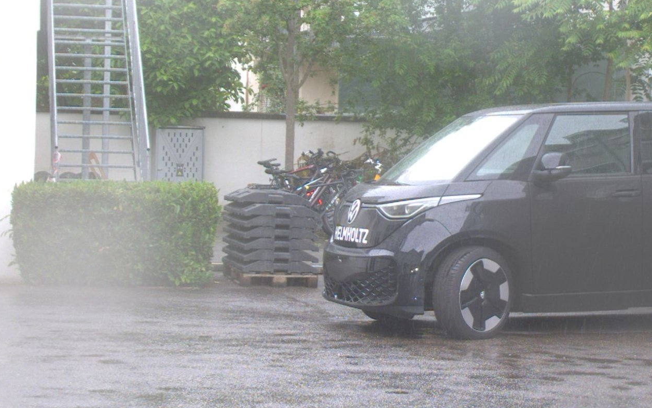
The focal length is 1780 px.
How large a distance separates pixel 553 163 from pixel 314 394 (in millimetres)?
4458

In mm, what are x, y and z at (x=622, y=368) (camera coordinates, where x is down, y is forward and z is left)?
(1096, 11981, -1997)

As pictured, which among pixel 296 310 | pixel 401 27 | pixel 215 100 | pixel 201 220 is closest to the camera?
pixel 296 310

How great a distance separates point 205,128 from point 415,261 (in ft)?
55.4

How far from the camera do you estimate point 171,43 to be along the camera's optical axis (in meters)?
29.6

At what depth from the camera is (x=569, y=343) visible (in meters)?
13.3

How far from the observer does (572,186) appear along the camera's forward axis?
14087 mm

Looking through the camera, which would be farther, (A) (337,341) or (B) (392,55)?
(B) (392,55)

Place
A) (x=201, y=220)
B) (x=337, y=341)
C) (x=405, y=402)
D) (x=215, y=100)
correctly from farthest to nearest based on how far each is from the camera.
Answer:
(x=215, y=100) > (x=201, y=220) > (x=337, y=341) > (x=405, y=402)

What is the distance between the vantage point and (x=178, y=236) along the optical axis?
17.5 m

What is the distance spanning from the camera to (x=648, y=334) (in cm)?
1411

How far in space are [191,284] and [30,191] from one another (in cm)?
183

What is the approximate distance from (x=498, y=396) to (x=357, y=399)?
87cm

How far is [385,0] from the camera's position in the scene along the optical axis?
27.1 meters

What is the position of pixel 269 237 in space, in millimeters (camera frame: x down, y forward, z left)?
(336, 18079, 576)

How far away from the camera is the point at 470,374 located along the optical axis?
11.3 metres

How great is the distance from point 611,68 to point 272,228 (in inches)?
517

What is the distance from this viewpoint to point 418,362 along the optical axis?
11.8 m

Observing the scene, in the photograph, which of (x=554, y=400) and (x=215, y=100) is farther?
(x=215, y=100)

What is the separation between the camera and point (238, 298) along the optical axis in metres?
16.2

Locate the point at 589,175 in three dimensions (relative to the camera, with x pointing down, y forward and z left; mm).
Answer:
(-223, 14080, -2088)

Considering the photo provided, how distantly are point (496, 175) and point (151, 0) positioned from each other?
11.8 meters

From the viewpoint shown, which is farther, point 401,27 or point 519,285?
point 401,27
